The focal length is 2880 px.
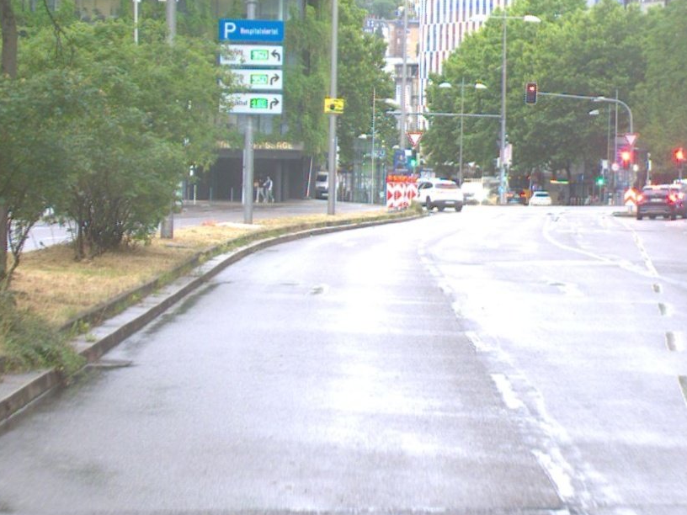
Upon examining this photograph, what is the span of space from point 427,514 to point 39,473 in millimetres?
2627

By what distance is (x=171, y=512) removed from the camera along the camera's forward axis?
13915 millimetres

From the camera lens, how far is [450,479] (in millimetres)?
15381

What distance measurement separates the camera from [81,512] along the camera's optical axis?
13.8 m

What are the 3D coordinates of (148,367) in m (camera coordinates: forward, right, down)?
(24.62, -1.66, 0.93)

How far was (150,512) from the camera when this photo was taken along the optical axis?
13753 mm

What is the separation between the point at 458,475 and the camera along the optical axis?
15561 mm

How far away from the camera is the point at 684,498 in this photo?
1426 cm

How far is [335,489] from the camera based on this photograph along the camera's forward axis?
586 inches

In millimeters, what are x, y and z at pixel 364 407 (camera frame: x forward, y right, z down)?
(19875, 145, 1026)

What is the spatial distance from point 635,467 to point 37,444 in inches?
150

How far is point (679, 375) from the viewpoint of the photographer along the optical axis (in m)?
23.1

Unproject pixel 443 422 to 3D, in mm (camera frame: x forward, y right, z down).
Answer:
(19019, 657, 1080)

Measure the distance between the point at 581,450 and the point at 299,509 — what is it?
3313mm

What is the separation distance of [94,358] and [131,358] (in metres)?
2.68

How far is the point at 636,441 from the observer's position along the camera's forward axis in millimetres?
17500

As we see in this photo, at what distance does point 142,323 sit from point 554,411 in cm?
897

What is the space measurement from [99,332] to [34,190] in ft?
10.7
